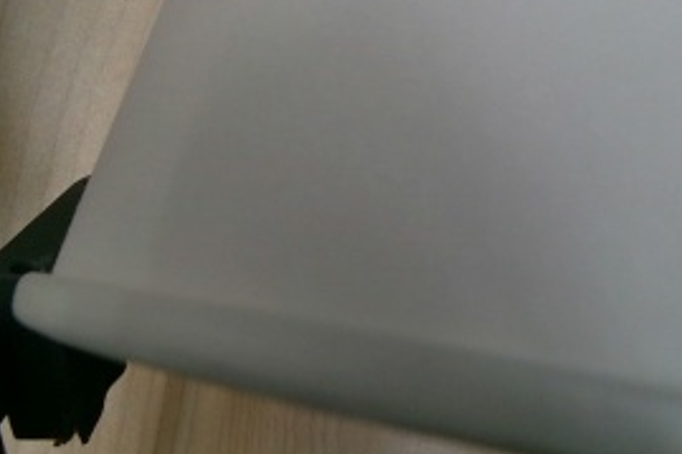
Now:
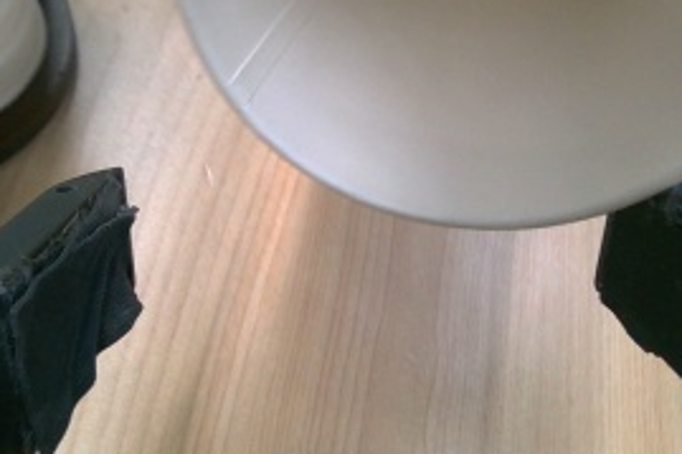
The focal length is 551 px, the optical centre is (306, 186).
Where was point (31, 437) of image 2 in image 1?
on the gripper
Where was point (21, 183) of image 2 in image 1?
out of view
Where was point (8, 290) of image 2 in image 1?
on the gripper
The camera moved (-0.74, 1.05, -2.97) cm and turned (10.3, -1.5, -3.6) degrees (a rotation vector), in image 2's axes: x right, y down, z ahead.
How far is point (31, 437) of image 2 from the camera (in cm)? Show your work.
In image 1: it moves with the camera, so can't triangulate
Depth by eye ≈ 7.1 cm
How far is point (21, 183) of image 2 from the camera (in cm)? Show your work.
In image 1: out of view, so can't triangulate
Depth by eye ≈ 17.9 cm
